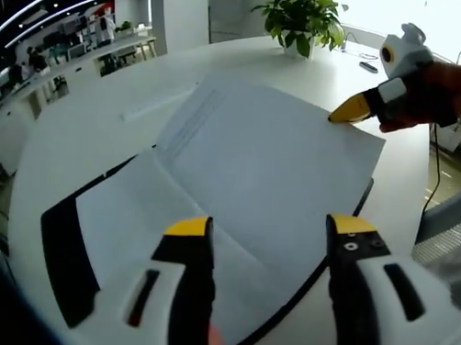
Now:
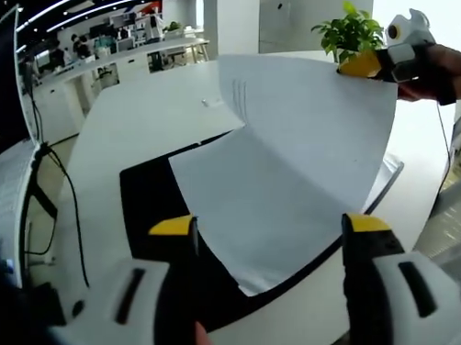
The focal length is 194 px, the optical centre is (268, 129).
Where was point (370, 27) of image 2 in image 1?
[321, 3]
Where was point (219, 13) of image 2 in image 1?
[166, 7]
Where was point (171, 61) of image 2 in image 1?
[123, 63]
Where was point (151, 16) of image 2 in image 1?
[102, 18]
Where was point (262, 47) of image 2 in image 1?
[212, 37]
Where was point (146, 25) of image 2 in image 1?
[97, 28]
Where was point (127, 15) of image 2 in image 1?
[78, 19]
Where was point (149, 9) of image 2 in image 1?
[102, 10]
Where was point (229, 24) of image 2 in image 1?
[176, 18]
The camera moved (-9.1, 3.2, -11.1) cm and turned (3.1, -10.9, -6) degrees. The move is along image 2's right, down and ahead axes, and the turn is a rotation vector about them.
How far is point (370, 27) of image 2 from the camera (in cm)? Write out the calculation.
In image 1: (321, 3)
Lens distortion: too large to triangulate
Depth ~ 75.0 cm
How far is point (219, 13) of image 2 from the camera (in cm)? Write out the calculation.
In image 1: (166, 7)
Lens distortion: too large to triangulate
Depth ~ 239.1 cm
